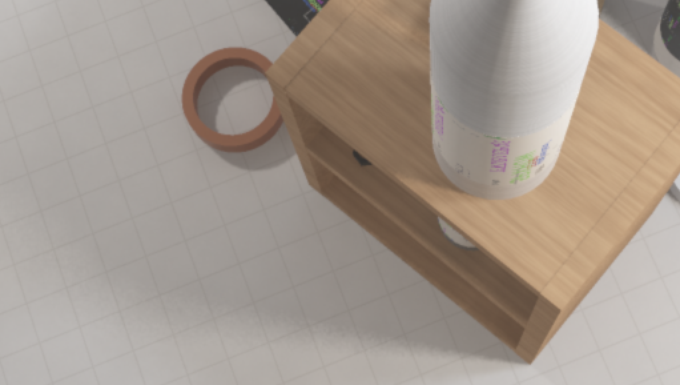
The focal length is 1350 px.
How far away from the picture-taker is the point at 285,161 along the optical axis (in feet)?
4.184

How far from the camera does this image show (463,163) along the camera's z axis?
85.1 centimetres

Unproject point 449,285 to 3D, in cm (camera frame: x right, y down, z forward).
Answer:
(9.8, 8.4, 121.9)

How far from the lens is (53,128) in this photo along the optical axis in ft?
4.265

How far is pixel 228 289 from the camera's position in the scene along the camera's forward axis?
4.103ft

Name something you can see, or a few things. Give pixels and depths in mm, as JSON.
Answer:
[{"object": "bottle", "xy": [507, 61], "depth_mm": 675}]

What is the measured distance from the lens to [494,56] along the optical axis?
2.214 feet

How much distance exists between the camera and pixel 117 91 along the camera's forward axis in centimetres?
130.4

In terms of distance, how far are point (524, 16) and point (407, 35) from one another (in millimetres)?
302

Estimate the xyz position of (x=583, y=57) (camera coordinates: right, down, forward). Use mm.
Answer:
(125, -69, 692)

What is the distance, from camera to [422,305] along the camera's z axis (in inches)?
48.59

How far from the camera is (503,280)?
1060 millimetres
